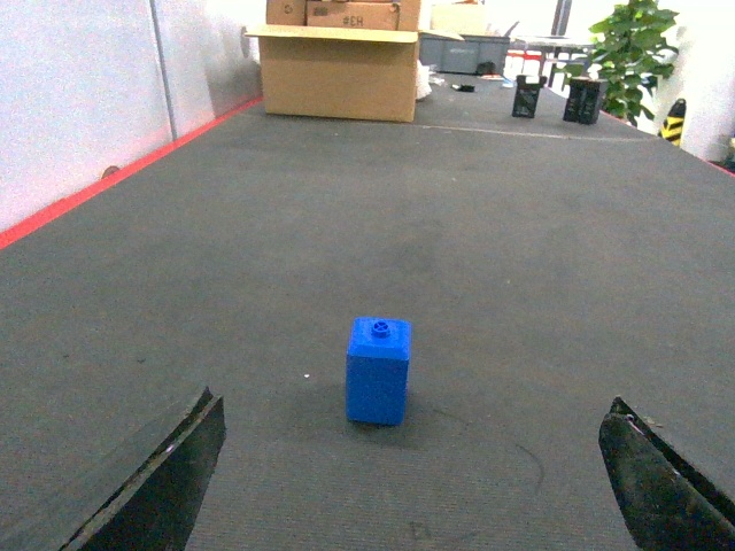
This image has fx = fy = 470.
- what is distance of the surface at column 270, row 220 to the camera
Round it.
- 70 cm.
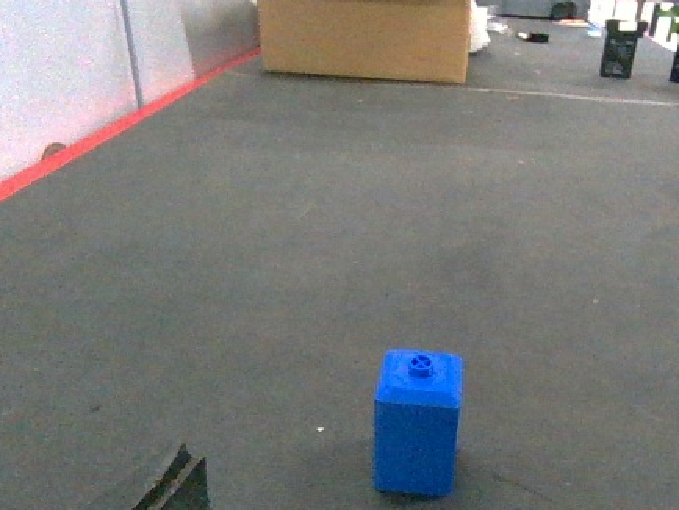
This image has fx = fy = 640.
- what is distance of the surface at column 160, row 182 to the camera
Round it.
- 83 cm.
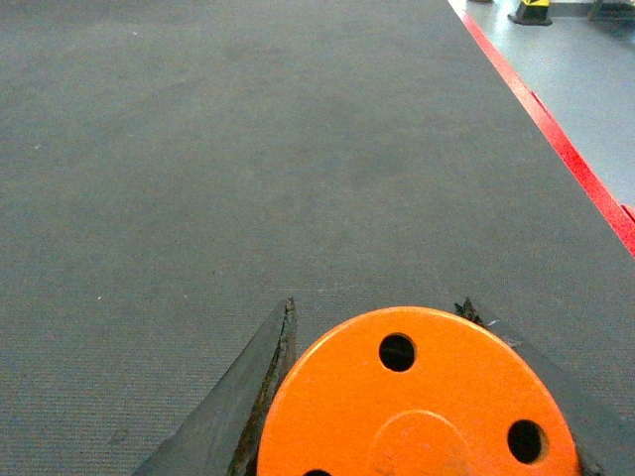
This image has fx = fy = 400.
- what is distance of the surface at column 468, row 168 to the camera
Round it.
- 43 cm.
